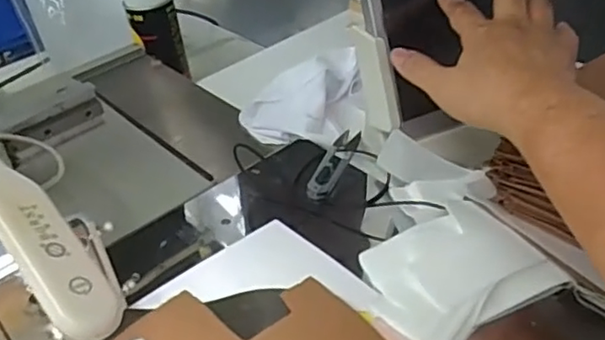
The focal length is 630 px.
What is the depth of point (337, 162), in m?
0.549
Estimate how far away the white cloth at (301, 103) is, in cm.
63.8
